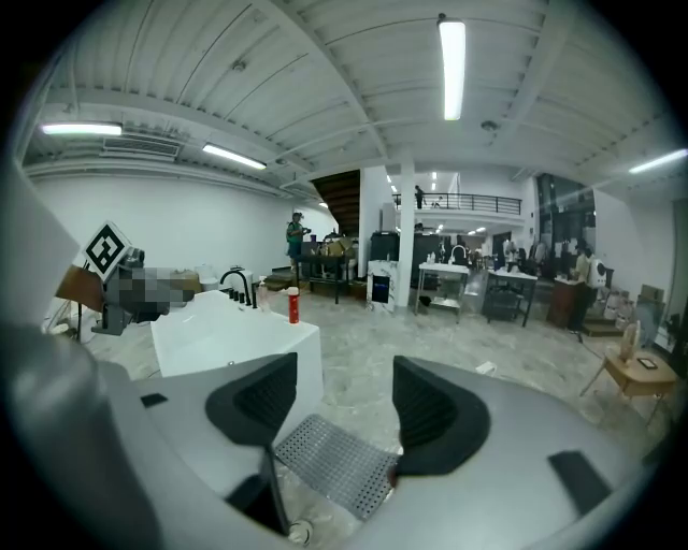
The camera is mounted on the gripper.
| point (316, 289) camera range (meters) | 3.62 |
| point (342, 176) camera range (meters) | 3.40 |
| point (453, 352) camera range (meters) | 1.43 |
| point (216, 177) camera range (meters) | 2.43 |
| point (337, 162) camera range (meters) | 3.04 |
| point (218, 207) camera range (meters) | 2.92 |
